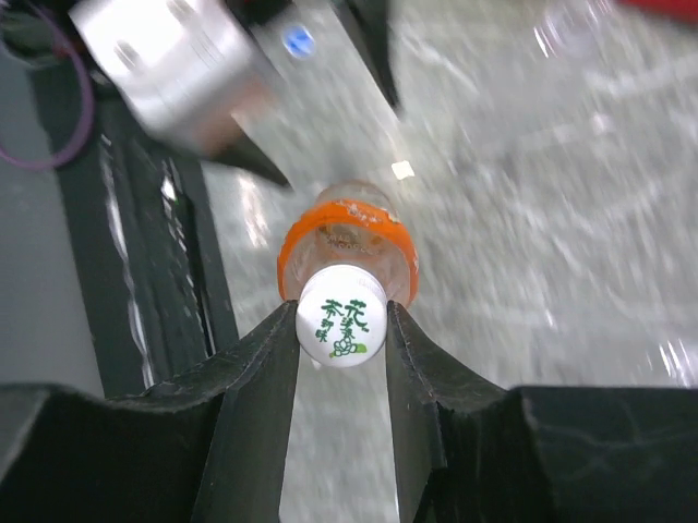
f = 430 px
<question>Estimate the camera's range to pixel (353, 483). In centimetres, please. Digits only.</question>
<answer>43.6</answer>
<question>Estimate the camera's range to the whitish bottle cap near (340, 316). In centimetres, please. Digits only.</question>
<answer>13.9</answer>
<question>Estimate the camera's range to pixel (190, 486). In centimetres, please. Digits only.</question>
<answer>6.1</answer>
